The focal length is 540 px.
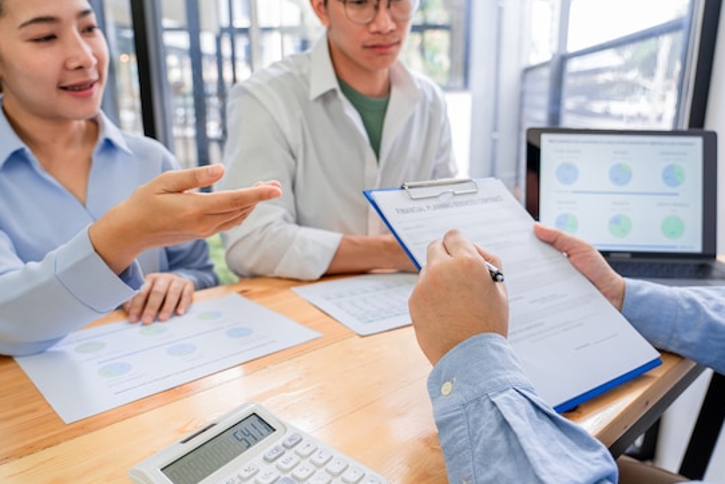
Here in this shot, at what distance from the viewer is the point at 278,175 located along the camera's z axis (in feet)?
3.96

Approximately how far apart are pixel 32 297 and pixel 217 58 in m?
1.25

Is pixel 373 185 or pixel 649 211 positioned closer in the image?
pixel 649 211

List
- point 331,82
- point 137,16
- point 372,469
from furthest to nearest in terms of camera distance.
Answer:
point 137,16, point 331,82, point 372,469

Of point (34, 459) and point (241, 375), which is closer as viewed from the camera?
point (34, 459)

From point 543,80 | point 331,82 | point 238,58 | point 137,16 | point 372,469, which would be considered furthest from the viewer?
point 543,80

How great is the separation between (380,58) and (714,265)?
85cm

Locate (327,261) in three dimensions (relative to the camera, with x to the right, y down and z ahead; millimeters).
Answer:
(-70, 39, 1064)

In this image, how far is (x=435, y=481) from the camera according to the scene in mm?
492

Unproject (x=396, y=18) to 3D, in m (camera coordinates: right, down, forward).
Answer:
(0.08, -0.51, 1.22)

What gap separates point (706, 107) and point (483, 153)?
122 centimetres

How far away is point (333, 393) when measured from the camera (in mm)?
641

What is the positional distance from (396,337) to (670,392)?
379mm

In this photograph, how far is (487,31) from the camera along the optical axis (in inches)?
98.7

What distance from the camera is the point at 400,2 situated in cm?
121

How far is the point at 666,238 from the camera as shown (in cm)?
108

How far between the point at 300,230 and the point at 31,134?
54 cm

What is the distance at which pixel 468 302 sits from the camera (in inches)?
20.7

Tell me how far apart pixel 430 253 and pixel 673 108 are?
1.44 m

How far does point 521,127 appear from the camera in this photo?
2.55 m

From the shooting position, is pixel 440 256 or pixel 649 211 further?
pixel 649 211

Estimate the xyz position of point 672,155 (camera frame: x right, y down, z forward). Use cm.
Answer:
(64, -18, 109)

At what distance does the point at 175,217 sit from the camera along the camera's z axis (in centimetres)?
66
